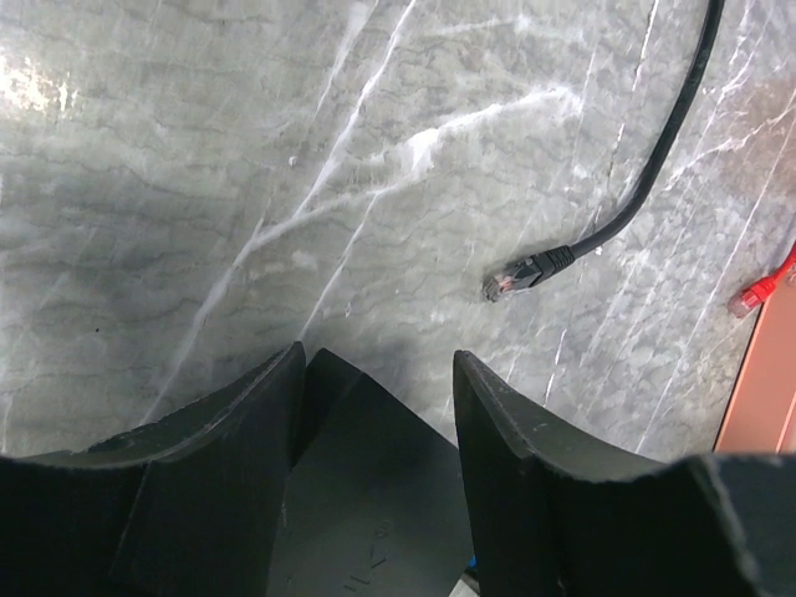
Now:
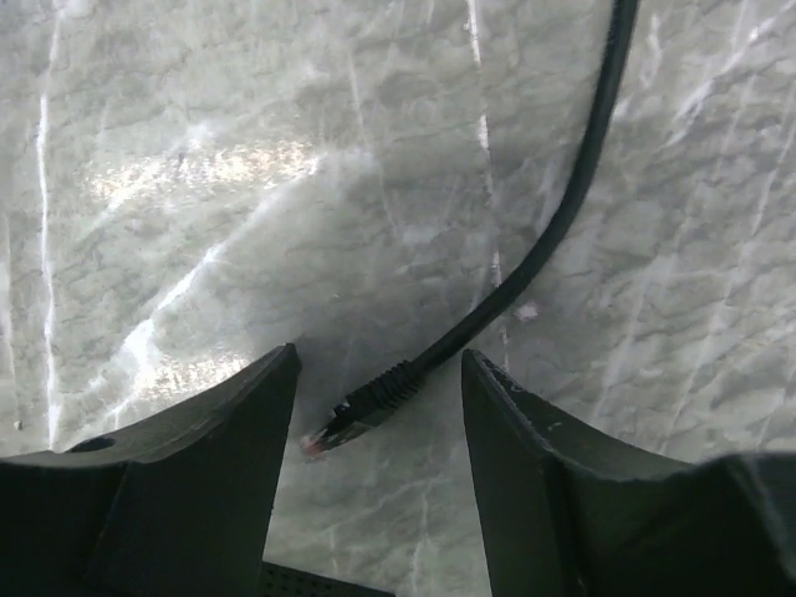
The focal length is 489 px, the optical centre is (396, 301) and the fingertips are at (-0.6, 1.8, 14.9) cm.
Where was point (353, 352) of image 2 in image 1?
[526, 230]
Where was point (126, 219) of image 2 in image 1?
[461, 44]
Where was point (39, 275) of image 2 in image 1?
[386, 39]
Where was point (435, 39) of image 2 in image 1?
[625, 66]
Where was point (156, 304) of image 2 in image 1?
[446, 121]
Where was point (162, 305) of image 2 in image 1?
[449, 124]
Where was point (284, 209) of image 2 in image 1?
[537, 108]
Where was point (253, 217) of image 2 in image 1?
[522, 100]
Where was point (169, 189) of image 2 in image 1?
[492, 44]
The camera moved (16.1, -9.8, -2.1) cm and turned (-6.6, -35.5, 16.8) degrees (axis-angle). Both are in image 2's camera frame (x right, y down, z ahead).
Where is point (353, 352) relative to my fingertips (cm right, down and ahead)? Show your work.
In image 1: (526, 230)
Lens distortion: small
Without the rotation = (526, 230) rotated by (6.6, 35.5, -16.8) degrees = (935, 5)
Disparity in x = 935 − 353 = 582 px
Pixels from centre = 935 − 396 = 539 px
Depth = (focal length × move right − pixels from centre × move ahead) / disparity = (489 × 16.1 − 539 × (-2.1)) / 582 = (7872.9 − (-1131.9)) / 582 = 9004.8 / 582 = 15.5 cm
Right of the camera = (x − centre x) × depth / focal length = (353 − 396) × 15.5 / 489 = -1.4 cm
Down from the camera = (y − centre y) × depth / focal length = (352 − 301) × 15.5 / 489 = 1.6 cm
From the fingertips = (right, down, depth) − fingertips = (-1.4, 1.6, 15.5) − (-0.6, 1.8, 14.9) = (-0.8, -0.2, 0.6) cm
Between the fingers? yes
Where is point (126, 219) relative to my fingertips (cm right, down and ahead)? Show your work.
In image 1: (461, 44)
Lens distortion: small
Without the rotation = (461, 44) rotated by (6.6, 35.5, -16.8) degrees = (733, -191)
Disparity in x = 733 − 126 = 607 px
Pixels from centre = 733 − 396 = 337 px
Depth = (focal length × move right − pixels from centre × move ahead) / disparity = (489 × 16.1 − 337 × (-2.1)) / 607 = (7872.9 − (-707.7)) / 607 = 8580.6 / 607 = 14.1 cm
Right of the camera = (x − centre x) × depth / focal length = (126 − 396) × 14.1 / 489 = -7.8 cm
Down from the camera = (y − centre y) × depth / focal length = (219 − 301) × 14.1 / 489 = -2.4 cm
From the fingertips = (right, down, depth) − fingertips = (-7.8, -2.4, 14.1) − (-0.6, 1.8, 14.9) = (-7.2, -4.2, -0.8) cm
Between the fingers? no
